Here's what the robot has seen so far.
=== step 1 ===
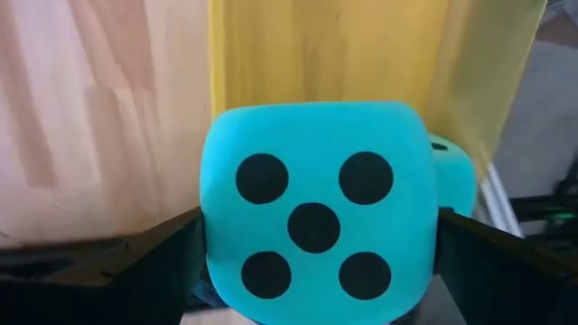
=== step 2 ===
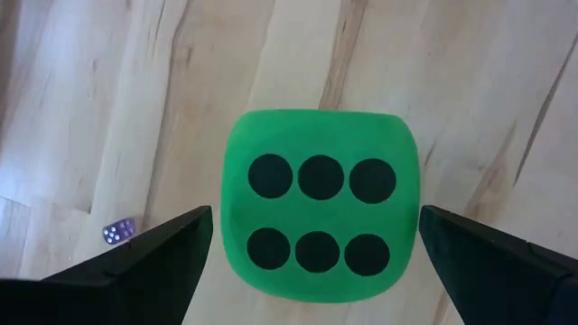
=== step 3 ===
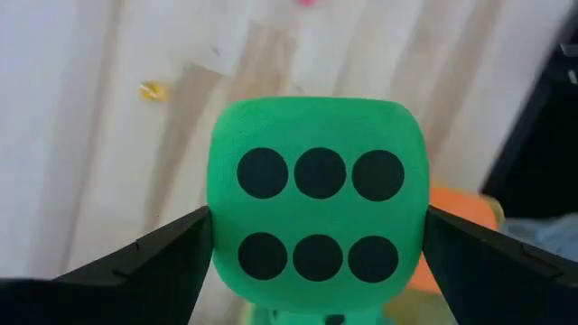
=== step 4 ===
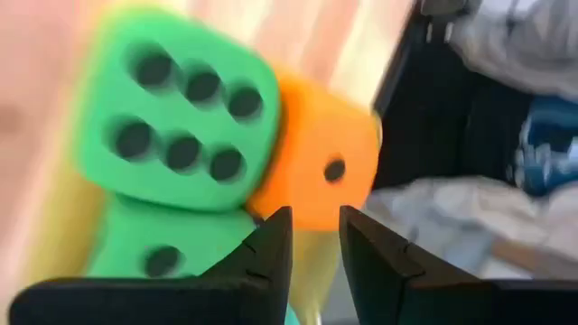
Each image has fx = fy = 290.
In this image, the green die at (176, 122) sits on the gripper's left.
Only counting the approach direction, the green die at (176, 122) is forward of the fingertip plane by 0.021 m.
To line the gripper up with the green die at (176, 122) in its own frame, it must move 0.031 m up.
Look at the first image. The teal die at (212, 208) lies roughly 0.039 m from the fingertips.
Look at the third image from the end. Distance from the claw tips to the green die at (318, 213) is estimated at 0.001 m.
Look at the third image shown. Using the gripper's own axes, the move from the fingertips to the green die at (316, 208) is 0.002 m left, 0.009 m up and 0.010 m back.
